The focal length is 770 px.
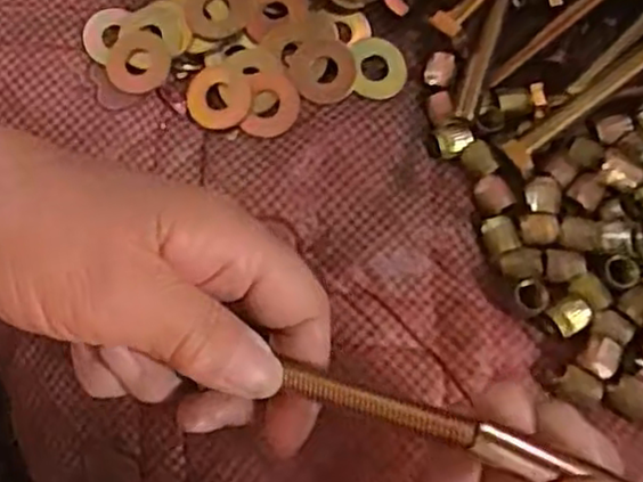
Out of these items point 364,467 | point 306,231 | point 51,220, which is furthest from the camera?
point 306,231

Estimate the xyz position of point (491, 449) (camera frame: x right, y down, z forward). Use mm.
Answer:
(41, 51, 209)

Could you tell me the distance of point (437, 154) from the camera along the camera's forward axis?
29.2 centimetres

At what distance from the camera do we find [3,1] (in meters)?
0.28

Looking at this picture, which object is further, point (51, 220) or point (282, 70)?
point (282, 70)

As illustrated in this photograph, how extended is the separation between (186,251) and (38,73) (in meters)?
0.12

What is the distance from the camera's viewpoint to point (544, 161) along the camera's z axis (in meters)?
0.29

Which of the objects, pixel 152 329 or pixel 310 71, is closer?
pixel 152 329

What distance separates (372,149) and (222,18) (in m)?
0.07

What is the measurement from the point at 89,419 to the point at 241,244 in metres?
0.10

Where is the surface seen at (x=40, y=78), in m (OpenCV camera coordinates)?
(-0.105, -0.061, 0.273)

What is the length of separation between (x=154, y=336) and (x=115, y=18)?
0.14 meters

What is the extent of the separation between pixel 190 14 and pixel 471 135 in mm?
113

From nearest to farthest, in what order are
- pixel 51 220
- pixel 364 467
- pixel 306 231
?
pixel 51 220, pixel 364 467, pixel 306 231

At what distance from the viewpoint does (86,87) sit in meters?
0.27

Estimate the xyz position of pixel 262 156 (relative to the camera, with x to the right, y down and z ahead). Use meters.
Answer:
(-0.022, -0.031, 0.279)

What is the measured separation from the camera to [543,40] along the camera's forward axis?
11.67 inches

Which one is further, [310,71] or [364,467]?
[310,71]

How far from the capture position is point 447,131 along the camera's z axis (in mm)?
290

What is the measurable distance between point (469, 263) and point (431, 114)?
0.185ft

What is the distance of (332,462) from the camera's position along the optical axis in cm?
25.3

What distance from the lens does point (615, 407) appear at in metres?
0.27

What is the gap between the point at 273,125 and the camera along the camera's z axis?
28.2cm
